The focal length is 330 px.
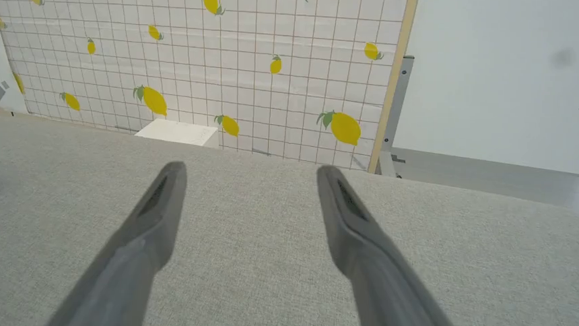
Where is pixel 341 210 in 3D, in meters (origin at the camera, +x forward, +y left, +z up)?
(0.093, -0.013, -0.013)

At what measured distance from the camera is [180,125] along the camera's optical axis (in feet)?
3.285

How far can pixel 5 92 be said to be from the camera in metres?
1.097

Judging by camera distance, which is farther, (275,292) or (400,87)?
(400,87)

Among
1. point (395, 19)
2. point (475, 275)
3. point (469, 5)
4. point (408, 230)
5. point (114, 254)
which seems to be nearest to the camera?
point (114, 254)

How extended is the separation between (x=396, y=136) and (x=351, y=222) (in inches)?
41.93

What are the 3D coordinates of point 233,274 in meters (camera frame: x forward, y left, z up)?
(0.276, 0.047, -0.092)

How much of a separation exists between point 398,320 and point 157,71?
102.2cm

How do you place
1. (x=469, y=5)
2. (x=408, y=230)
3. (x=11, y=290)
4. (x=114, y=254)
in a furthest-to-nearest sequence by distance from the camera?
(x=469, y=5)
(x=408, y=230)
(x=11, y=290)
(x=114, y=254)

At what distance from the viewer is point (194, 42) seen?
0.882 m

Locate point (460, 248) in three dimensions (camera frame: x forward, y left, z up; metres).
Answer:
(0.338, -0.156, -0.079)

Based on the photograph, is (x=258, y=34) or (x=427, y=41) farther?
(x=427, y=41)

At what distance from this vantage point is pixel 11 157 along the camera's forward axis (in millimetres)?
388

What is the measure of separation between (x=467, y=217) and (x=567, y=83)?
0.819m

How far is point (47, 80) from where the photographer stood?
1.038m

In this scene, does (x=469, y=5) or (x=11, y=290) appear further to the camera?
(x=469, y=5)

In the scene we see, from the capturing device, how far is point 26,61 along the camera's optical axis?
1.010m

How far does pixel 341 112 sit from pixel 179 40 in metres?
0.493

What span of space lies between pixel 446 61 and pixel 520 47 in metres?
0.174

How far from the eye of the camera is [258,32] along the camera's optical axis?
0.841m

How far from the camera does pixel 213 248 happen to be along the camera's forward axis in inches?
11.63

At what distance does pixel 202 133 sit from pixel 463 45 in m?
0.758

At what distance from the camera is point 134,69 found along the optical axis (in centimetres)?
95.6
